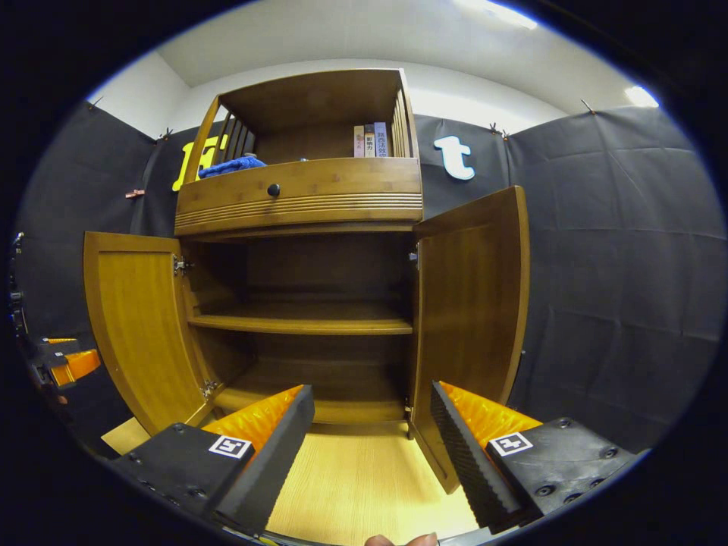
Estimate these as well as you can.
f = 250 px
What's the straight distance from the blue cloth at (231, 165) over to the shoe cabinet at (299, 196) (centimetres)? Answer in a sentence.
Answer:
From the blue cloth at (231, 165) to the shoe cabinet at (299, 196) it is 22.4 cm.
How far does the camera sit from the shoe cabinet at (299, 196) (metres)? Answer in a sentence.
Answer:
Seen from the camera, the shoe cabinet at (299, 196) lies at a depth of 0.436 m.
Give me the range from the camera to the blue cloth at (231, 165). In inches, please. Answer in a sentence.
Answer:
The blue cloth at (231, 165) sits 18.1 in from the camera.
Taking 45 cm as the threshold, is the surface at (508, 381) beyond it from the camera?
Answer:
Nope.
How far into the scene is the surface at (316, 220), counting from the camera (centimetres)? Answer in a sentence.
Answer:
The surface at (316, 220) has a depth from the camera of 43.7 cm.
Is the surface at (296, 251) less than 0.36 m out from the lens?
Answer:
Nope.
